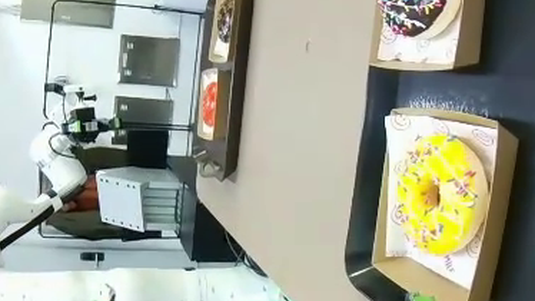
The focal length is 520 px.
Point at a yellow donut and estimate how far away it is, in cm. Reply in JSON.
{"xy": [444, 181], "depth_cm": 37.2}
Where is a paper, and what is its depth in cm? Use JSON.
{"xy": [457, 267], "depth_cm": 37.1}
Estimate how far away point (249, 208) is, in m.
0.909
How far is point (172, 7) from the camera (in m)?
4.382
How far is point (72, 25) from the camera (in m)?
4.160
